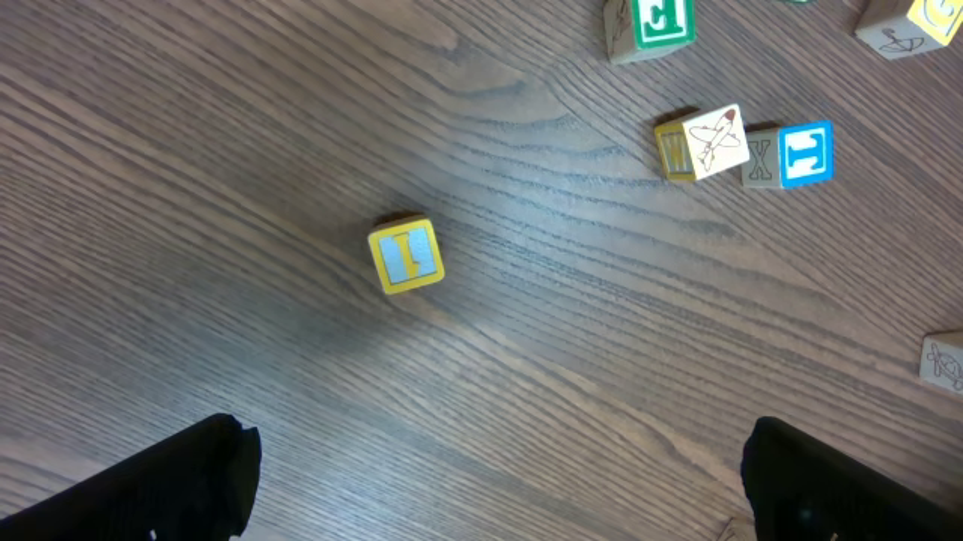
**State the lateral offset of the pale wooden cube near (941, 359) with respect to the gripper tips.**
It comes to 11.3 in to the right.

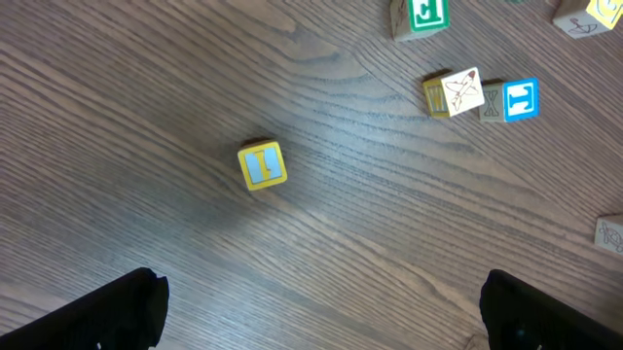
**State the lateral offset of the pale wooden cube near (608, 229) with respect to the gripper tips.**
It comes to 11.3 in to the right.

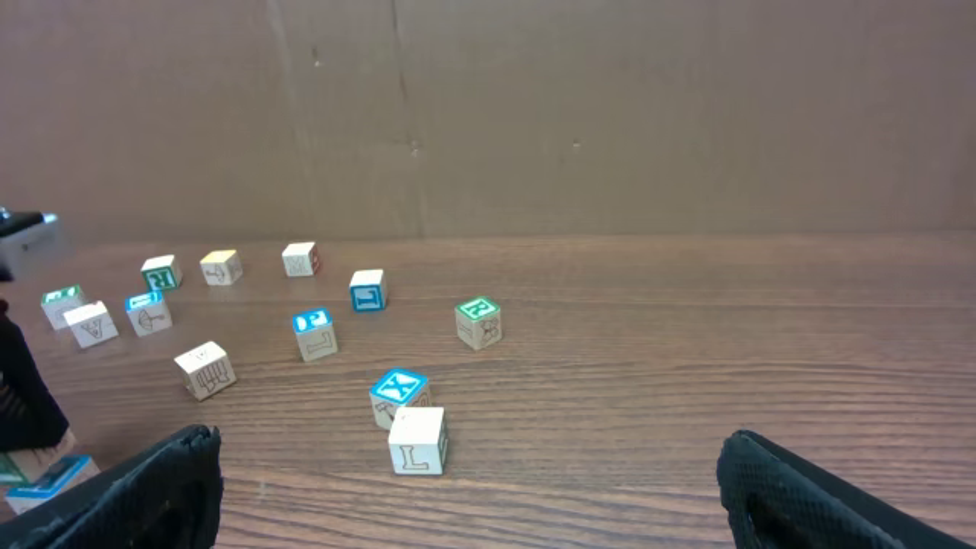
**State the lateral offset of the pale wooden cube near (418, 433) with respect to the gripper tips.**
It comes to 1.6 in to the left.

